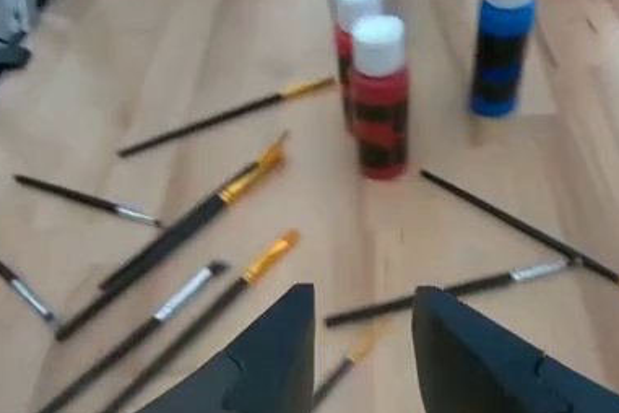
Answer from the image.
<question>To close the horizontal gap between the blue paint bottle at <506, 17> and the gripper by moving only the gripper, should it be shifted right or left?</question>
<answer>Right.</answer>
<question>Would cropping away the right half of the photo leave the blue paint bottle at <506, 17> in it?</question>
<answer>No.</answer>
